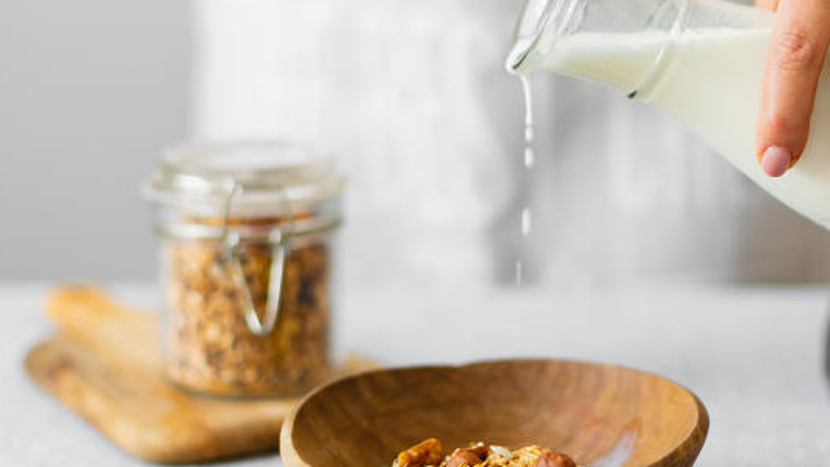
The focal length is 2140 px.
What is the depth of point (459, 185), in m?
1.26
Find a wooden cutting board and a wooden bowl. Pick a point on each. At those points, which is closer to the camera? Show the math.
Wooden cutting board: pixel (141, 389), depth ~ 101.4 cm
Wooden bowl: pixel (512, 420), depth ~ 91.3 cm
Depths: 91.3 < 101.4
Answer: wooden bowl
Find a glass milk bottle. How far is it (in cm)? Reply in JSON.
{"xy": [727, 82], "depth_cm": 86.1}
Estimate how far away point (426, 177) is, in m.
1.26
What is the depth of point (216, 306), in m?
1.00
